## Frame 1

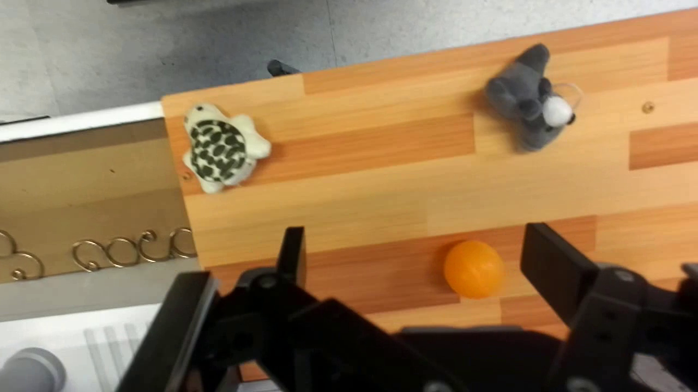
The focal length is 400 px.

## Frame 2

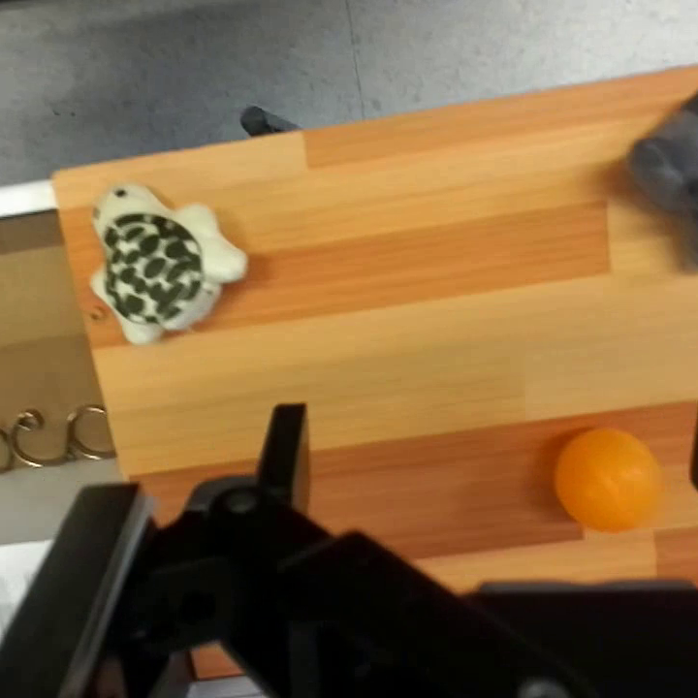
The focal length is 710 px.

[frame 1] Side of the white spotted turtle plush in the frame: left.
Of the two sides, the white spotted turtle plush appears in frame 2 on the left.
